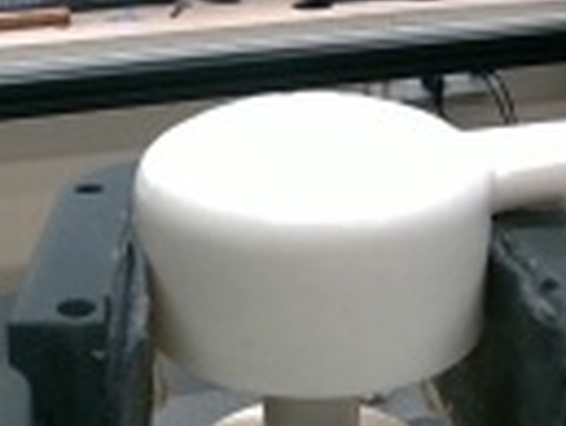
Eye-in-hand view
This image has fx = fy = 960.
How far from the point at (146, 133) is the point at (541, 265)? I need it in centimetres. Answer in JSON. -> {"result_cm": 142.0}
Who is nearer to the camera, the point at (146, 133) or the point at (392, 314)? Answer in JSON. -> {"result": "point at (392, 314)"}
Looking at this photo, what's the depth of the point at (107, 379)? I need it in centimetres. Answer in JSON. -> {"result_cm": 7.7}
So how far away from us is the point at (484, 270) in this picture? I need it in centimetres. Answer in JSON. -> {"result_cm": 9.4}
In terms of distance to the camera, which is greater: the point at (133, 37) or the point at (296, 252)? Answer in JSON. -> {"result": "point at (133, 37)"}
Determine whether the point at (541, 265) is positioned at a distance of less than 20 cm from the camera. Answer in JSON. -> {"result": true}
